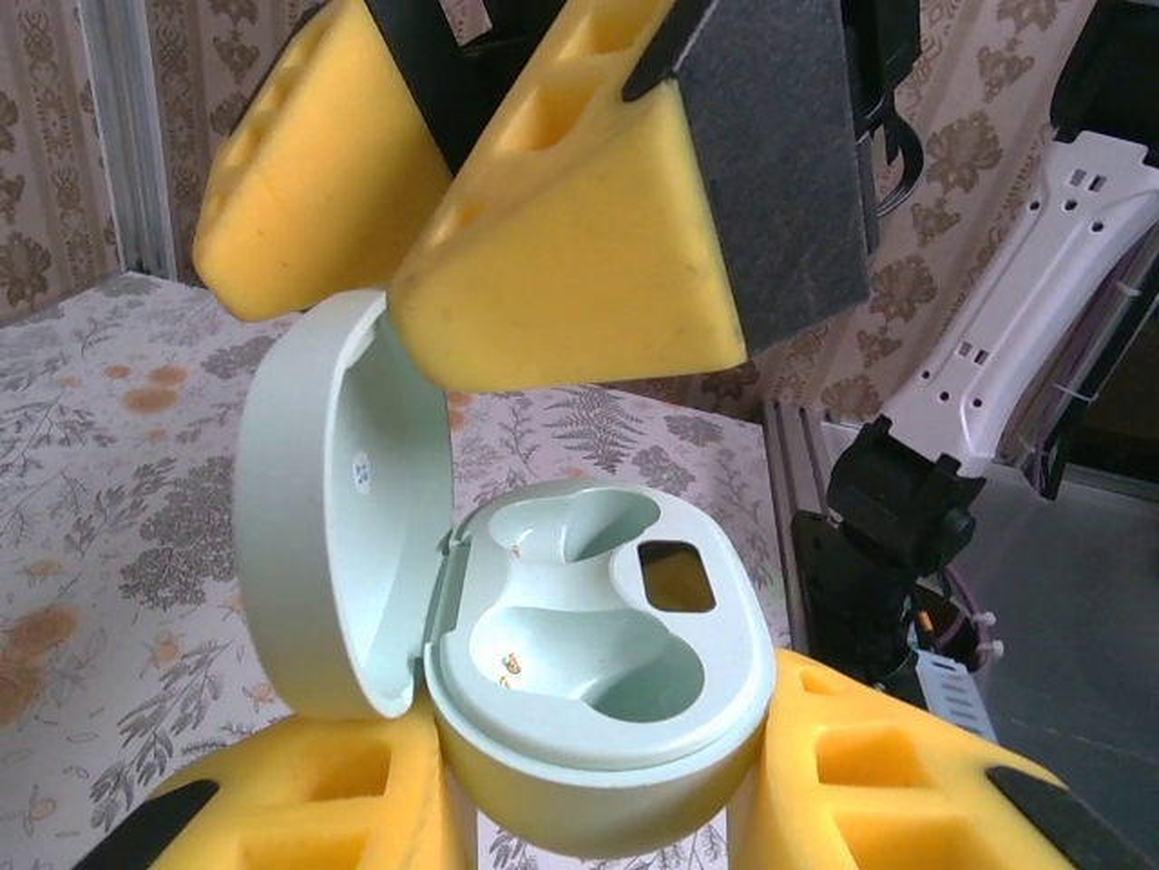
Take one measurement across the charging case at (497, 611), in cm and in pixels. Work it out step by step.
Real size ≈ 5.6 cm
Opposite edges: (241, 435), (741, 778)
Size in pixels = √((741 - 241)² + (778 - 435)²) = 606 px
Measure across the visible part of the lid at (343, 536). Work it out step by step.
Real size ≈ 4.2 cm
Opposite edges: (343, 294), (343, 716)
Size in pixels = 716 - 294 = 422 px
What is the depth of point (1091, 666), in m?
0.533
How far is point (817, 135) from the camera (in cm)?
8.4
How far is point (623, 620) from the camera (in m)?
0.082
